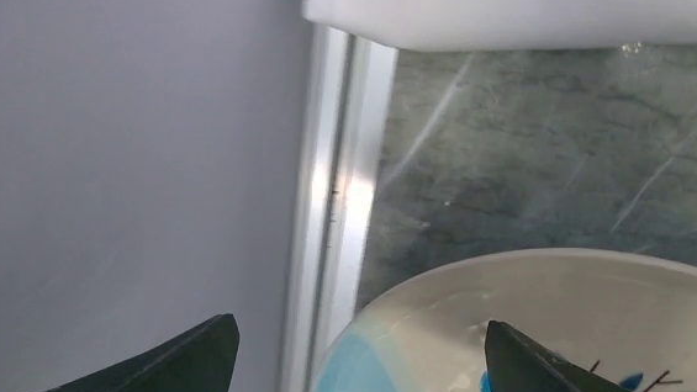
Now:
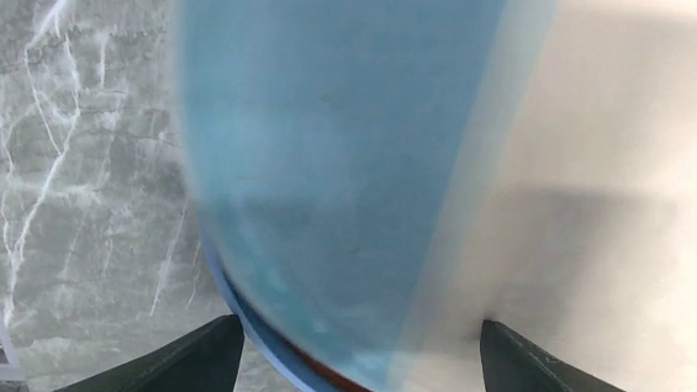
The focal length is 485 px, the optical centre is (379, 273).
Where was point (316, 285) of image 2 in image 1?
out of view
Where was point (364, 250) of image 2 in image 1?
out of view
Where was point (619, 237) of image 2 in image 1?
out of view
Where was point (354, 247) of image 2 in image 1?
out of view
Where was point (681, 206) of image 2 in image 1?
out of view
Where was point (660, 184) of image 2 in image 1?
out of view
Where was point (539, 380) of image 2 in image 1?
on the gripper
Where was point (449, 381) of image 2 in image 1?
out of view
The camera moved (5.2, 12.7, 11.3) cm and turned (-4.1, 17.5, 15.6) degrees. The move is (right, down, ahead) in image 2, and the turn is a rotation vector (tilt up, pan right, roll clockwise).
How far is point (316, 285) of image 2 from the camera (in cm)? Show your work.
Match in image 1: out of view, so can't triangulate
Depth ≈ 15.3 cm
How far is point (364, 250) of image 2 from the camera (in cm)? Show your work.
Match in image 1: out of view, so can't triangulate
Depth ≈ 15.0 cm
